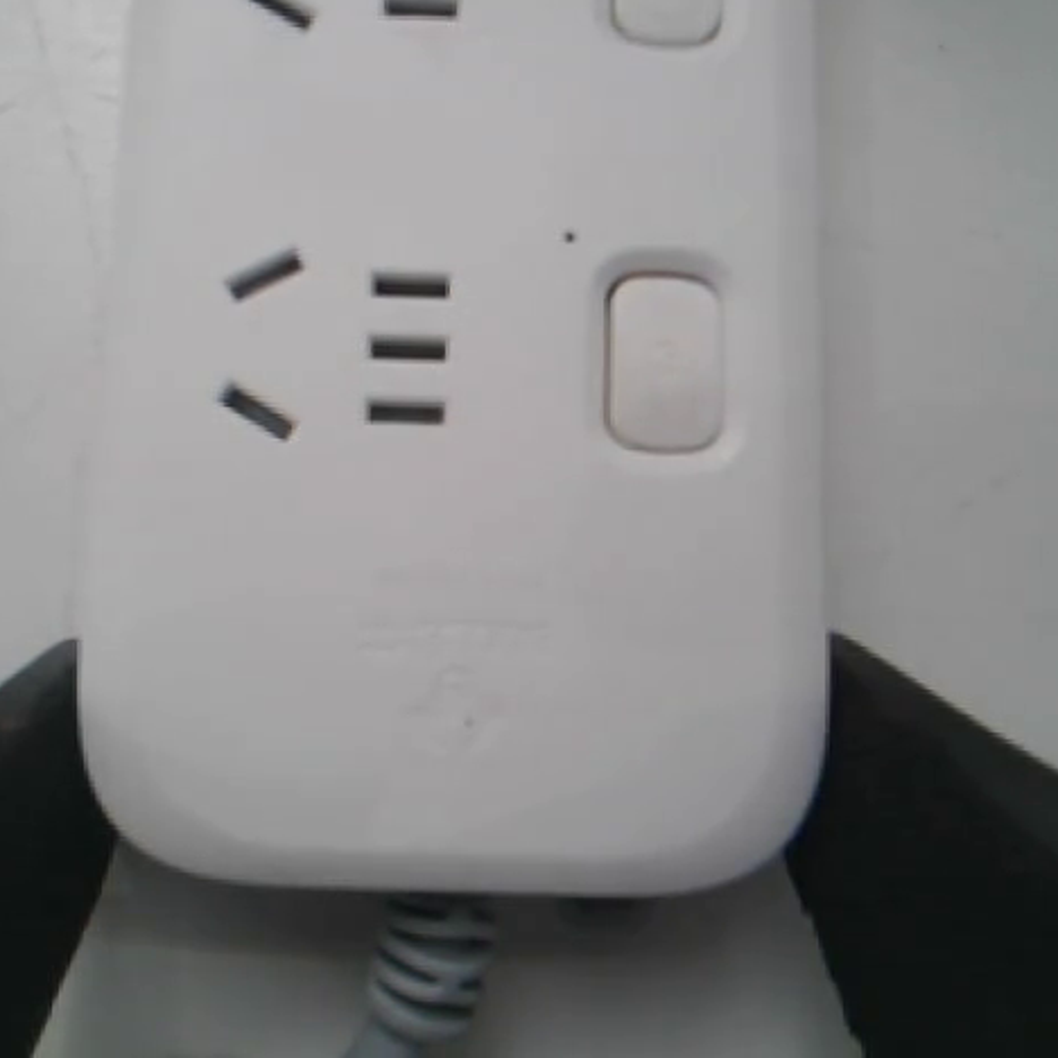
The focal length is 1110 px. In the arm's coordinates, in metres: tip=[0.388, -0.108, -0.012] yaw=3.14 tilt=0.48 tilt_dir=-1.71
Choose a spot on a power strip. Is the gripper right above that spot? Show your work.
Power strip: pixel (446, 561)
Going straight down, the gripper lands at: (456, 761)
Offset right in the image ≈ -0.002 m
Offset up in the image ≈ 0.021 m
Image right, in the arm's axes = (cos(yaw), sin(yaw)) = (cos(3.14), sin(3.14)) = (-1.000, 0.002)
Image up, in the arm's axes = (-sin(yaw), cos(yaw)) = (-0.002, -1.000)
Move = offset right × image right + offset up × image up = -0.002 × (-1.000, 0.002) + 0.021 × (-0.002, -1.000) = (0.002, -0.021) m
New position = tip + move = (0.388, -0.108) + (0.002, -0.021) = (0.390, -0.129) m
Length of the move = √(0.002² + (-0.021)²) = 0.021 m
Lined up (within 0.02 m)? 0.021 ≥ 0.02, so no
